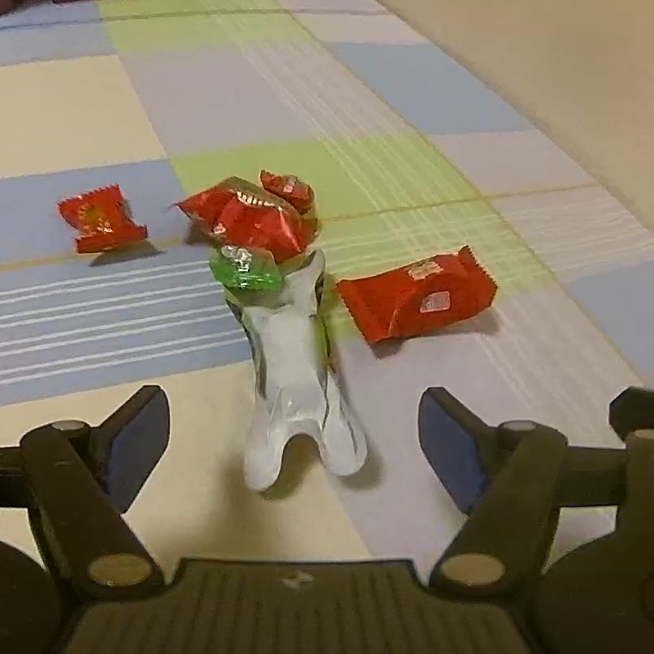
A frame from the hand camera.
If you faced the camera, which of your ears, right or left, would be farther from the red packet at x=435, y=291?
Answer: right
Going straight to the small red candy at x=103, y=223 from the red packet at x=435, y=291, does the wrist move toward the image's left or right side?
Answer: left
